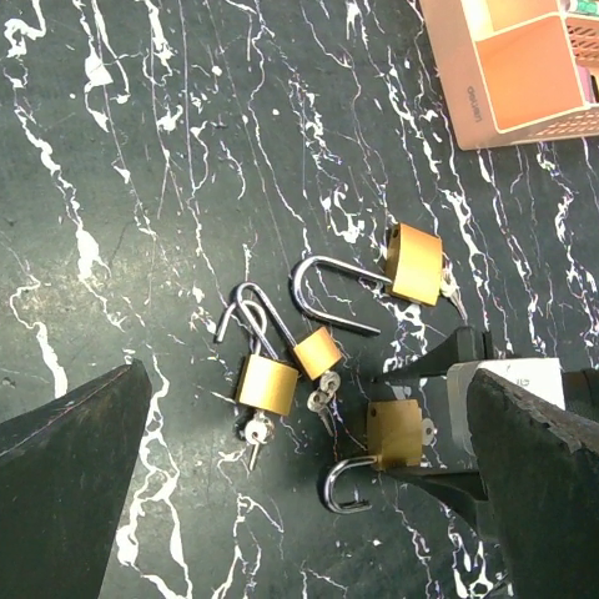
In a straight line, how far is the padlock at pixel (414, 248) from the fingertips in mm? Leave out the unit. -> 292
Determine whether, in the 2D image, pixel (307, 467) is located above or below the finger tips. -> below
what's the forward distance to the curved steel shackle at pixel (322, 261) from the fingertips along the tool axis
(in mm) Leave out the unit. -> 188
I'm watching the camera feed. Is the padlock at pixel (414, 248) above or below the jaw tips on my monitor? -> above
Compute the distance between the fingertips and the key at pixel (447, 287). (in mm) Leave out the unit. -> 329
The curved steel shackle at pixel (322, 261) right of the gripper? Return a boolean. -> true
